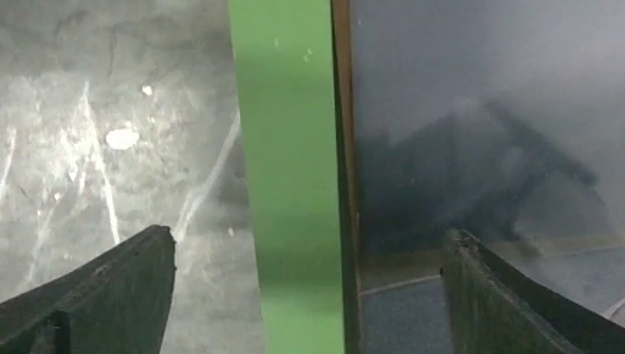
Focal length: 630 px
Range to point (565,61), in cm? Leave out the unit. 14.9
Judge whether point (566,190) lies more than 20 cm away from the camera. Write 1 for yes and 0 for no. 0
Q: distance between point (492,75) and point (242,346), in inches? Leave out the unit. 4.2
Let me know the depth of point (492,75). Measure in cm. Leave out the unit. 15.1
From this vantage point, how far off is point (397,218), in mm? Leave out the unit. 167
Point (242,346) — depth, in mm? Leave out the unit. 190
